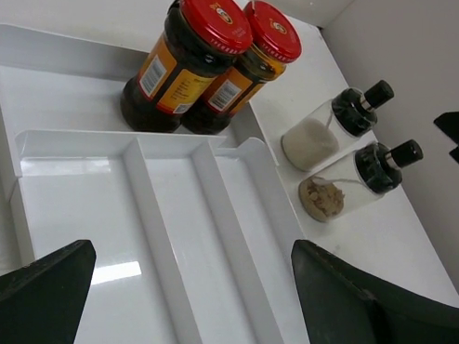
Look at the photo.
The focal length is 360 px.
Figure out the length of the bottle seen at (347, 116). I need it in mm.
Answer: Measured along its longest side, the bottle seen at (347, 116) is about 145 millimeters.
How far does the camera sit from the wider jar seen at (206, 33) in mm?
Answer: The distance between the lens and the wider jar seen at (206, 33) is 263 millimeters.
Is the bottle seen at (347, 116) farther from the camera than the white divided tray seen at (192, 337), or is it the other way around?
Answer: Seen from the camera, of the bottle seen at (347, 116) and the white divided tray seen at (192, 337) the further one is the bottle.
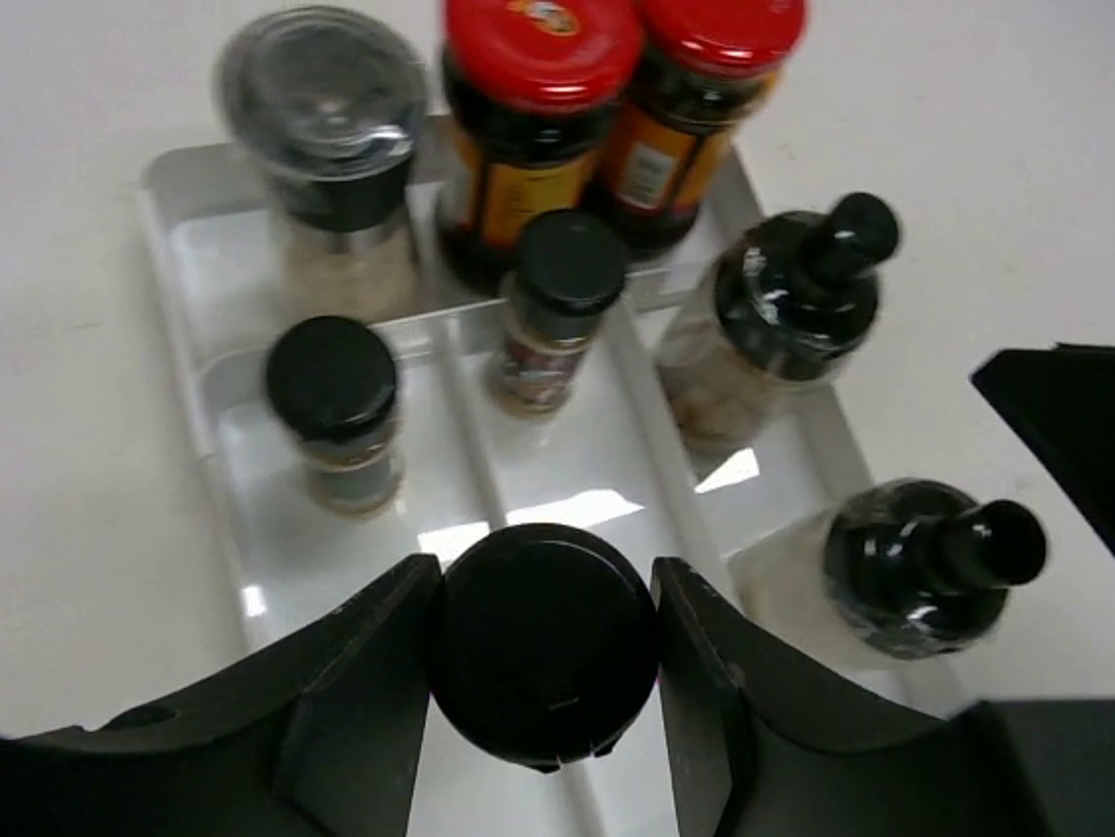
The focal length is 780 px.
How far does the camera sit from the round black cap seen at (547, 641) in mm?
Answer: The distance between the lens and the round black cap seen at (547, 641) is 125 millimeters.
